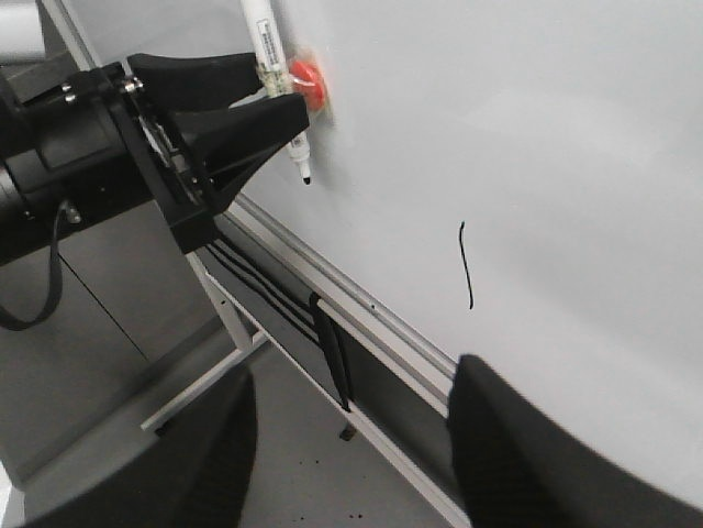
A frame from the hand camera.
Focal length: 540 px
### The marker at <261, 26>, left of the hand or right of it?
Left

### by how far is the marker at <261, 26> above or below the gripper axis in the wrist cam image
81mm up

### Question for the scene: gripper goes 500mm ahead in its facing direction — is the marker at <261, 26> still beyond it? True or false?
False

